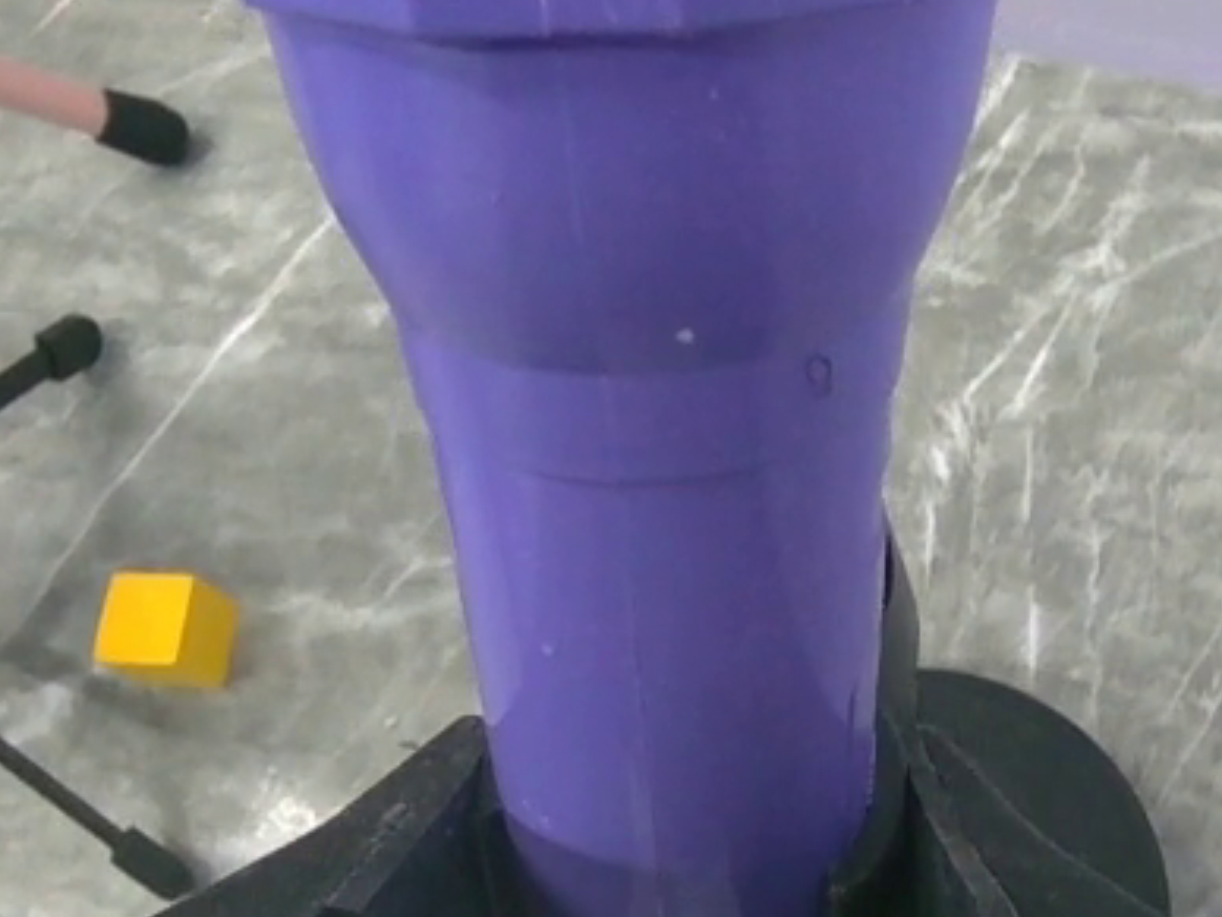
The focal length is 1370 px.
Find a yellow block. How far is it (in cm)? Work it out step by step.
Position in the image: (171, 619)
Opposite edges: (158, 681), (177, 576)
Apparent size = sqrt((177 - 158)^2 + (681 - 576)^2) = 107 px
True size ≈ 2.8 cm
Distance from the camera = focal length * true size / apparent size = 1370 * 2.8 / 107 = 35.9 cm
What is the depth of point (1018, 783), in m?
0.329
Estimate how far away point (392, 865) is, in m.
0.099
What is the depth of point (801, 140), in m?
0.077
